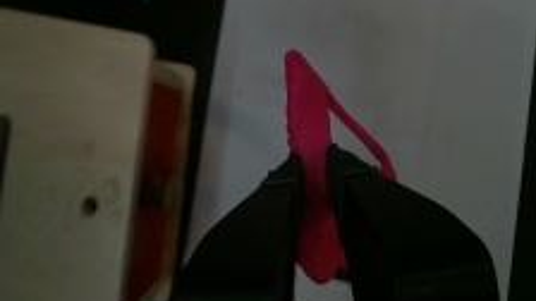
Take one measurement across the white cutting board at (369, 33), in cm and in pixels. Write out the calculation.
Real size ≈ 26.8 cm
Endpoints: (225, 11), (533, 58)
Size in pixels = √((533 - 225)² + (58 - 11)²) = 312 px
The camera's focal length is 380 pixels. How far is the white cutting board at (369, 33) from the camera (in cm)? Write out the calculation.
Distance from the camera = focal length · real size / size in pixels = 380 · 26.8 / 312 = 32.6 cm
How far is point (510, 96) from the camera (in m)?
0.32
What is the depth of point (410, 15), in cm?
31.7
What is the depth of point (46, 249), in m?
0.20
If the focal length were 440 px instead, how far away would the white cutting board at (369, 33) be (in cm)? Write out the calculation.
Distance from the camera = focal length · real size / size in pixels = 440 · 26.8 / 312 = 37.8 cm
